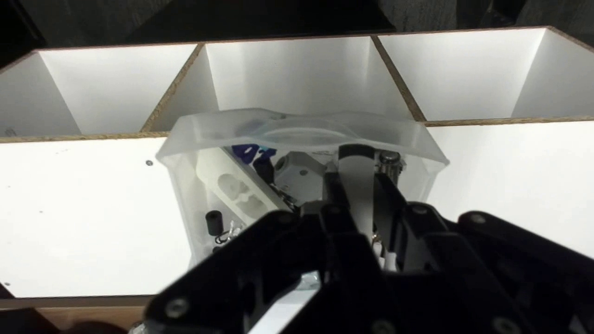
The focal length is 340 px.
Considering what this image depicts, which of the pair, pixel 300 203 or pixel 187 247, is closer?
pixel 300 203

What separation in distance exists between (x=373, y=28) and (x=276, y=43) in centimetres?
17.7

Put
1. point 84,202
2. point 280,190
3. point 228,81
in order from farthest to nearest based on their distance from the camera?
1. point 228,81
2. point 84,202
3. point 280,190

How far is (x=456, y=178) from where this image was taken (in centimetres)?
39.5

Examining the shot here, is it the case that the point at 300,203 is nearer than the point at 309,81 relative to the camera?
Yes

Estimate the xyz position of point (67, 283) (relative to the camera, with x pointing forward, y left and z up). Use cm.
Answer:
(52.4, 35.5, -17.7)

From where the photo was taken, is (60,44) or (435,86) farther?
(60,44)

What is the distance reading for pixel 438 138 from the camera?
0.36 metres

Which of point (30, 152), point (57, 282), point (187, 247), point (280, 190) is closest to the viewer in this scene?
point (280, 190)

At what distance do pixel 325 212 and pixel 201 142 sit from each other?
0.305 feet

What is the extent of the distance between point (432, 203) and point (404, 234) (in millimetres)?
319

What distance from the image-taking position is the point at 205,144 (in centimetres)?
18.4

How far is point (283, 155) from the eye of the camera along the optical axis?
0.759 feet

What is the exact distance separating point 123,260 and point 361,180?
451 mm

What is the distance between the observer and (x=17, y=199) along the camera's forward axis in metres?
0.41

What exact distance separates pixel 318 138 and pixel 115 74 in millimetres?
585

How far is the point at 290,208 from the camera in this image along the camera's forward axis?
0.24 meters

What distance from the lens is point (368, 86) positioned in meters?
0.61

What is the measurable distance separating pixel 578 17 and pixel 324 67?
949 millimetres

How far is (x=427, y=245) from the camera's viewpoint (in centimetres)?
10.0

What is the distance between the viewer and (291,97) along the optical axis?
65.6 cm

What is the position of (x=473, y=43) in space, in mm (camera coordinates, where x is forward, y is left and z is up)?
(598, -307, 221)

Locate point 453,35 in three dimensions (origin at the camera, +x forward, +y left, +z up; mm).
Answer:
(590, -269, 231)
